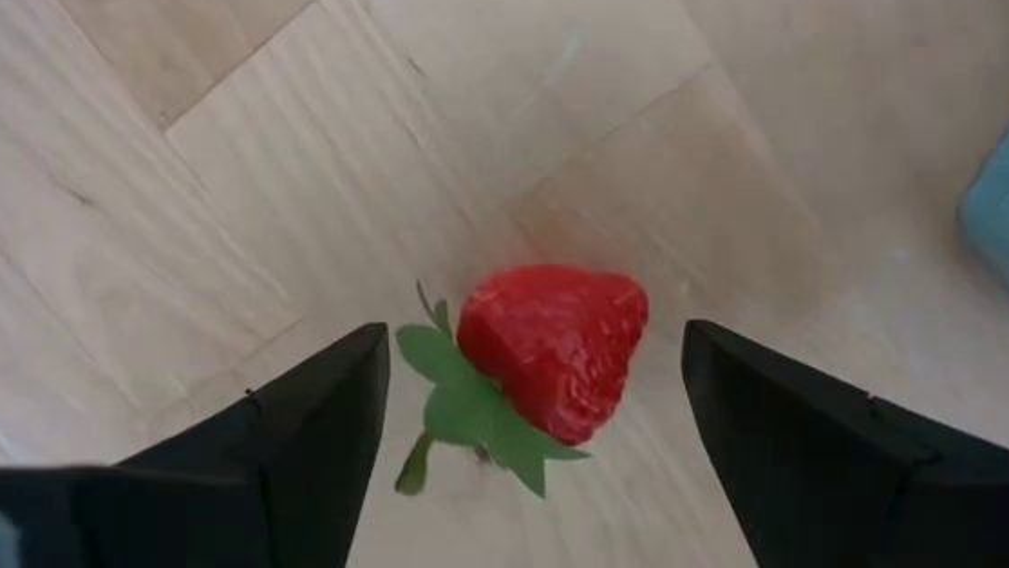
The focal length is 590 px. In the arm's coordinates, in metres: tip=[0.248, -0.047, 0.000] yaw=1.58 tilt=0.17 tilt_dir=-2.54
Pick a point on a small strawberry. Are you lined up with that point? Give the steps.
Small strawberry: pixel (530, 378)
Where the gripper would land: (534, 344)
Gap right in the picture ~ -0.001 m
Gap up in the picture ~ 0.001 m
Picture right, in the arm's axes = (cos(yaw), sin(yaw)) = (cos(1.58), sin(1.58)) = (-0.009, 1.000)
Picture up, in the arm's axes = (-sin(yaw), cos(yaw)) = (-1.000, -0.009)
Move = gap right * picture right + gap up * picture up = -0.001 * (-0.009, 1.000) + 0.001 * (-1.000, -0.009) = (-0.001, -0.001) m
Goal = tip + move = (0.248, -0.047) + (-0.001, -0.001) = (0.247, -0.048) m
Distance to move = sqrt((-0.001)**2 + (-0.001)**2) = 0.001 m
Lined up (within 0.02 m)? 0.001 < 0.02, so yes
